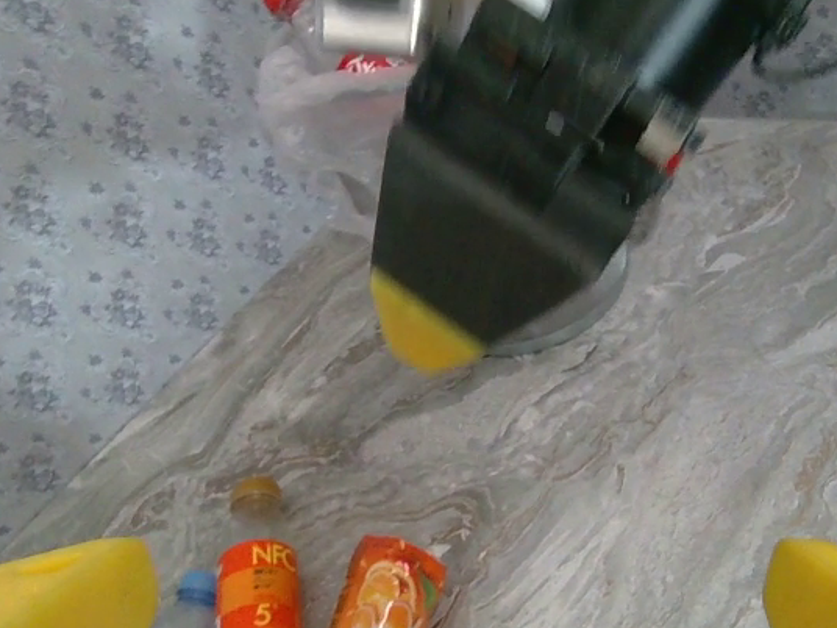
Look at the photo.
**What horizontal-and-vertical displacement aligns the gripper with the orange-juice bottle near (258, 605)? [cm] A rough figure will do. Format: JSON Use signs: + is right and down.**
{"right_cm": -13, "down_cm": 26}

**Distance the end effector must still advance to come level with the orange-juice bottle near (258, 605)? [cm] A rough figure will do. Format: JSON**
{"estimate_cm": 22}

